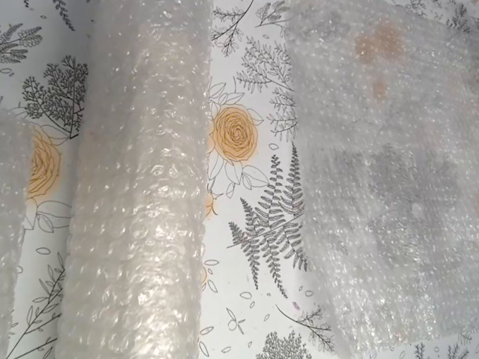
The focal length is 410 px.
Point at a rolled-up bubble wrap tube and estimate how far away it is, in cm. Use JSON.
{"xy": [125, 349], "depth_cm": 18.2}
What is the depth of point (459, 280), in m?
0.406
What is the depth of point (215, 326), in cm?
27.4
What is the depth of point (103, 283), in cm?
19.0
